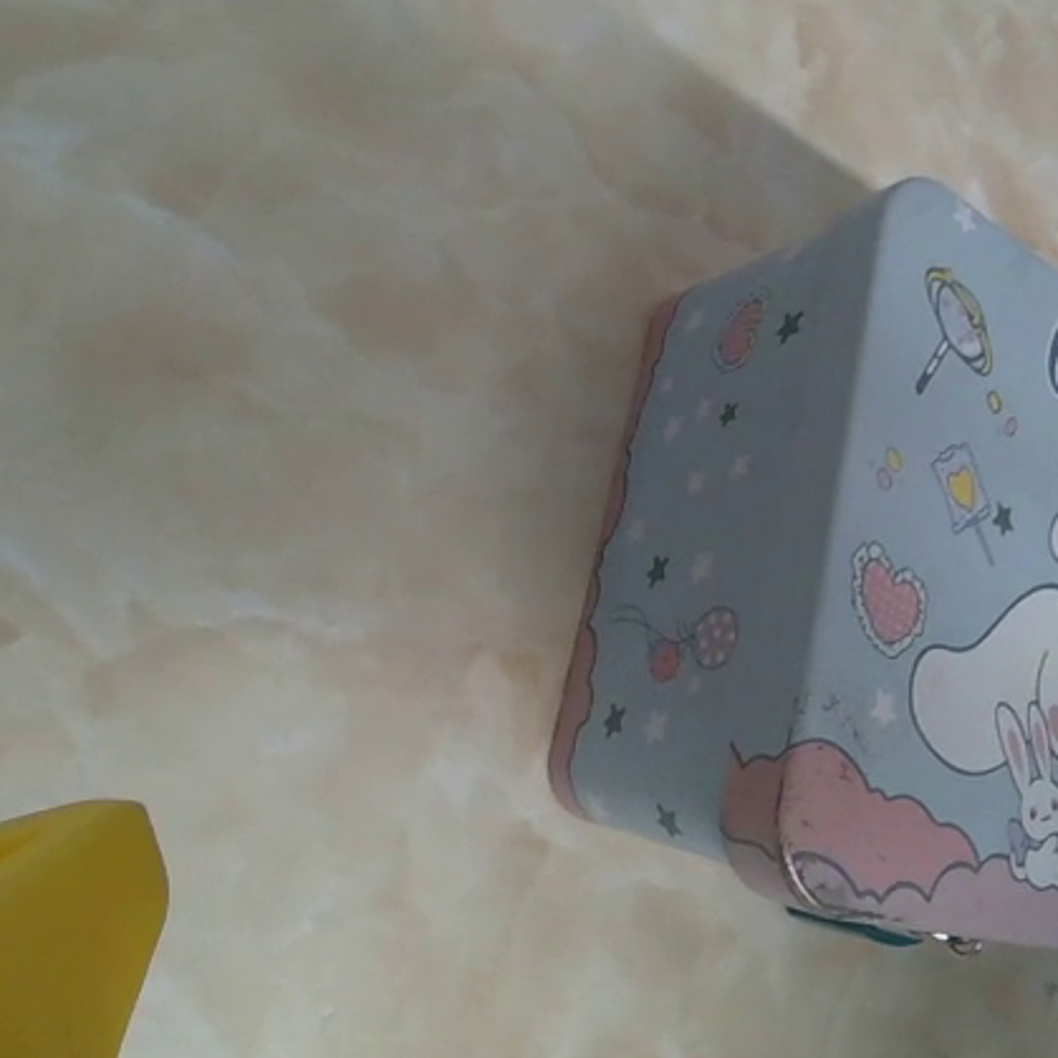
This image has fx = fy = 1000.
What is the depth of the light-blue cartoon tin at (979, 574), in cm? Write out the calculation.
Actual size ≈ 13.0 cm
Edges: (892, 939), (1052, 271)
Size in pixels = √((1052 - 892)² + (939 - 271)²) = 687 px
Depth = focal length × actual size / size in pixels = 1000 × 13.0 / 687 = 18.9 cm
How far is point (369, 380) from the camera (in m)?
0.194
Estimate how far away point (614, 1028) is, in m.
0.210
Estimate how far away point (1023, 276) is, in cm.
19.4
